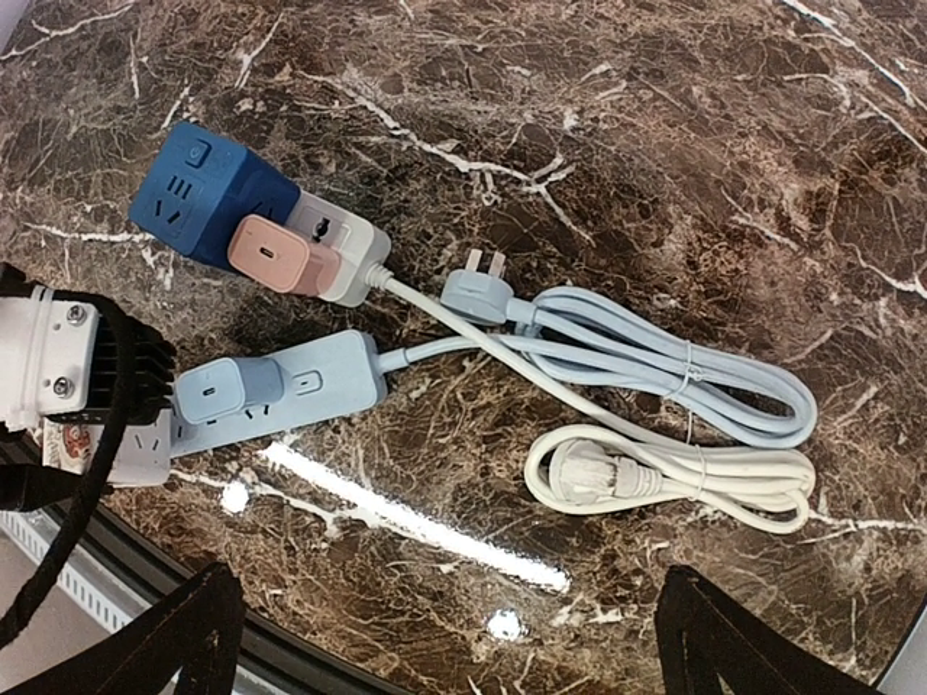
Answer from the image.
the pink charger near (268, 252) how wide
~27 millimetres
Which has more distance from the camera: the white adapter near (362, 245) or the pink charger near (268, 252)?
The white adapter
